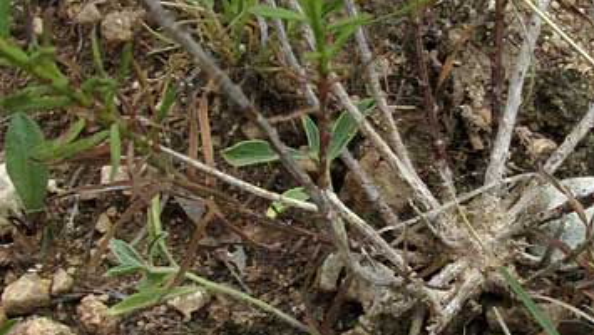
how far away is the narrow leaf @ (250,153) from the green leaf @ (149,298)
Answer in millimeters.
65 mm

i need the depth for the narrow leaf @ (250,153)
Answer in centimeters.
61.2 cm

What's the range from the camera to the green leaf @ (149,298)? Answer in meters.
0.586 m

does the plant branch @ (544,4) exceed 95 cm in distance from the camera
no

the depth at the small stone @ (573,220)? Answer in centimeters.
69.4 cm

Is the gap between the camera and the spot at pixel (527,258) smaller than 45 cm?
no

